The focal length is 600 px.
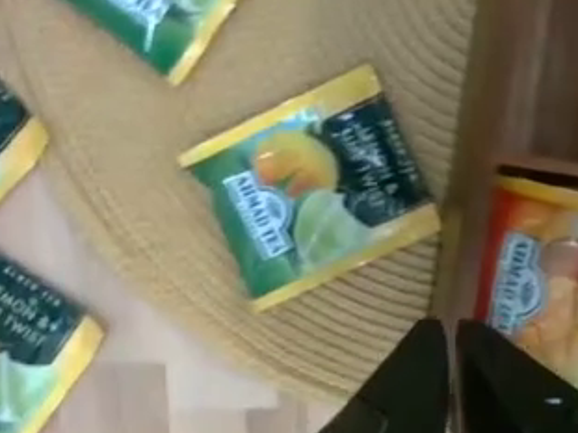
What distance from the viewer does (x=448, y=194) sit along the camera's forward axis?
0.22 meters

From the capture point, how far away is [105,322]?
0.809 feet

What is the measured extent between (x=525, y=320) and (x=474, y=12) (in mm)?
111

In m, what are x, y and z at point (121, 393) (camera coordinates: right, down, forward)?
(-0.064, 0.069, 0.249)

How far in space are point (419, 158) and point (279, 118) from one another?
52 mm

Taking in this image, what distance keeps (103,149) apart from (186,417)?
10.7 cm

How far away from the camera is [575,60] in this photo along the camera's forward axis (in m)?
0.20

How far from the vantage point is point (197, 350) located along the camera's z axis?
0.24 m

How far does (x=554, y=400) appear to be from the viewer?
69 millimetres

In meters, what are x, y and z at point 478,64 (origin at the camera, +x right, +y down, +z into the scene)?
(0.066, -0.053, 0.206)

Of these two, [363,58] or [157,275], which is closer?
[363,58]

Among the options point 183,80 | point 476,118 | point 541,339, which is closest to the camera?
point 541,339

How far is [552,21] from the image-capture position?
0.20 metres

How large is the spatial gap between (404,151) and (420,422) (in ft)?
0.53

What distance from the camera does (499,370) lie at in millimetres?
80

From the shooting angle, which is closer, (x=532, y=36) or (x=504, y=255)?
(x=504, y=255)

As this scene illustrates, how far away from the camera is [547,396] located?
7.0 cm
